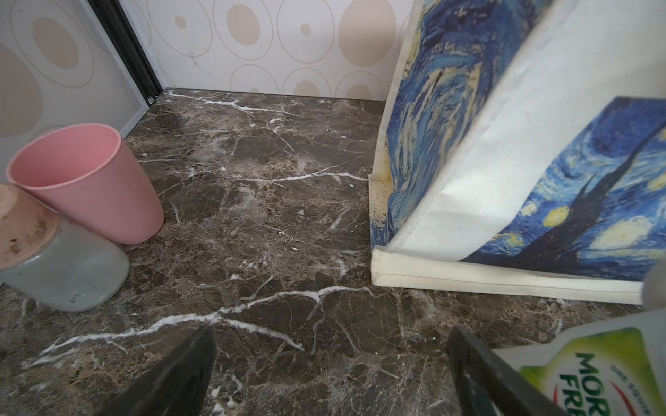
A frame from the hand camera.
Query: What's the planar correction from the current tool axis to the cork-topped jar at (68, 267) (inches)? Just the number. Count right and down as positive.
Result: -8.5, 1.6
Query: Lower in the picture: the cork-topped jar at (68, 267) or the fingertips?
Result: the fingertips
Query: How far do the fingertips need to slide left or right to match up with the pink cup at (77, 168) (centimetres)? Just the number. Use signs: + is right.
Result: -24.8
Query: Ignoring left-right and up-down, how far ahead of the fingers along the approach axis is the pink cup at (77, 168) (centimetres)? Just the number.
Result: 15.8
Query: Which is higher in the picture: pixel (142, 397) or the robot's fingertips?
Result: the robot's fingertips
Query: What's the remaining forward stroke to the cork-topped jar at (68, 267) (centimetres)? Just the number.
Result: 8.8
